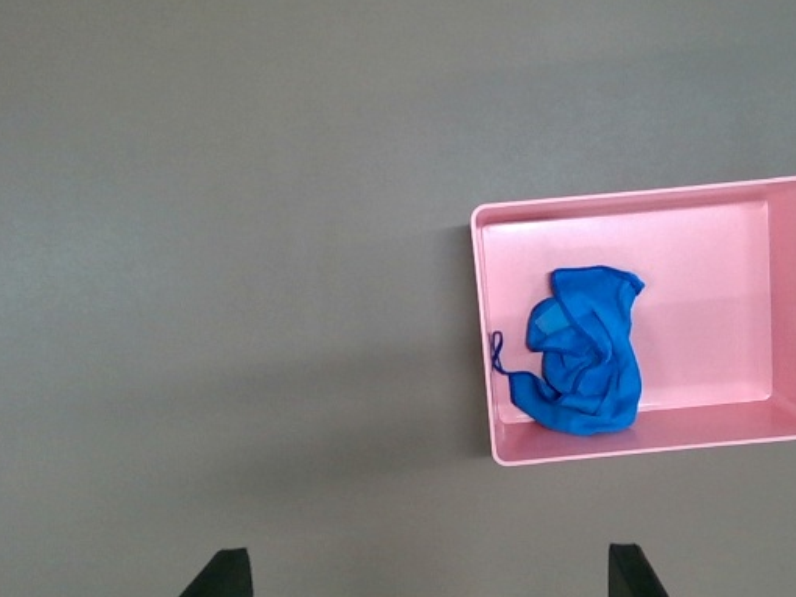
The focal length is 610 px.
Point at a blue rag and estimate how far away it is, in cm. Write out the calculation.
Position in the image: (586, 396)
Opposite edges: (564, 430), (569, 268)
Apparent size = sqrt((569 - 564)**2 + (430 - 268)**2) = 162 px
Real size ~ 16.6 cm
Depth = focal length * real size / apparent size = 610 * 16.6 / 162 = 62.5 cm
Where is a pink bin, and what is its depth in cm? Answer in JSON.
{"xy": [732, 257], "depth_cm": 63.6}
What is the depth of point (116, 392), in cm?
66.4
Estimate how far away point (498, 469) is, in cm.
67.5
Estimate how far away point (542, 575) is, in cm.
69.3
